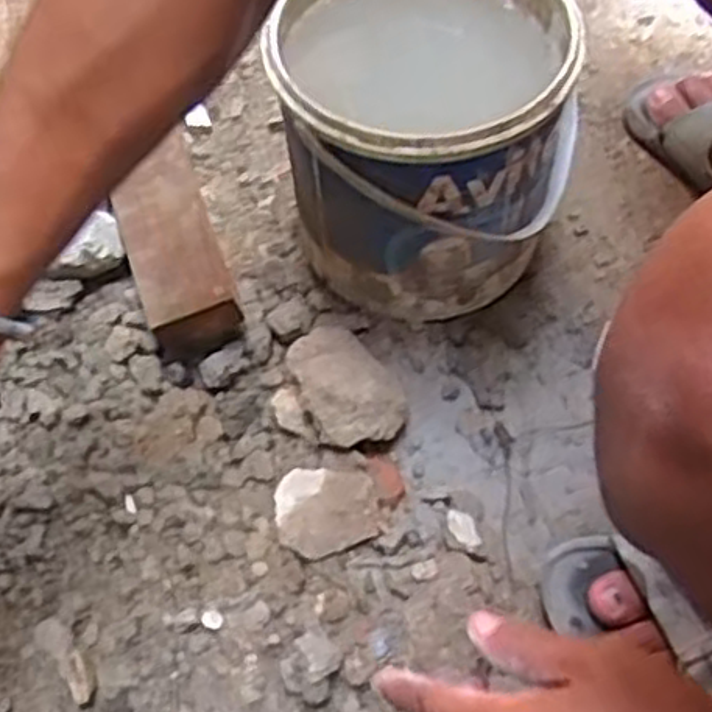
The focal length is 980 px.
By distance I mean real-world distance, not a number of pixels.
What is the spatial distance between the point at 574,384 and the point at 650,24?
1.085 ft

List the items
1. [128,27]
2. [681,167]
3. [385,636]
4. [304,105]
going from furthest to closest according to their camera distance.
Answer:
[681,167] > [385,636] > [304,105] > [128,27]

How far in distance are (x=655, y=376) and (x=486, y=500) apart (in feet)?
1.277

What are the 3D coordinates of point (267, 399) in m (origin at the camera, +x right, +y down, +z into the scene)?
(-0.060, 0.029, 0.659)

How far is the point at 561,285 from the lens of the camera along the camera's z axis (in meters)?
0.692

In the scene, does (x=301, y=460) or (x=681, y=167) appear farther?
(x=681, y=167)

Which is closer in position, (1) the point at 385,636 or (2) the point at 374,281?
(1) the point at 385,636

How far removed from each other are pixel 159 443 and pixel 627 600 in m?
0.299

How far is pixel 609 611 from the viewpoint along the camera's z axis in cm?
56.5

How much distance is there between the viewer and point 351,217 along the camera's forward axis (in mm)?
627

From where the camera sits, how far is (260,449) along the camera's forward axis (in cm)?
64.0

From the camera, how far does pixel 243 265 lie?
2.320 ft

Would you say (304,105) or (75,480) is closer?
(304,105)

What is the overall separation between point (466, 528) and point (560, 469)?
83 mm

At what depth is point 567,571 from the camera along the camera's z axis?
0.580 metres

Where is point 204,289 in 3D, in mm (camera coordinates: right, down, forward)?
(-98, -43, 631)

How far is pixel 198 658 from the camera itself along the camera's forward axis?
0.581 m

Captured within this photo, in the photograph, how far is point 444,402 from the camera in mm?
659

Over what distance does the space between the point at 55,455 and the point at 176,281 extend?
0.441 ft

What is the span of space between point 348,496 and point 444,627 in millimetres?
95

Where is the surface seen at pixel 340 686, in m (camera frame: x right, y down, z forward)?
(-0.009, 0.190, 0.576)

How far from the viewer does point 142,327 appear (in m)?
0.665

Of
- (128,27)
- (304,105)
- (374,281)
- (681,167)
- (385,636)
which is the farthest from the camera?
(681,167)
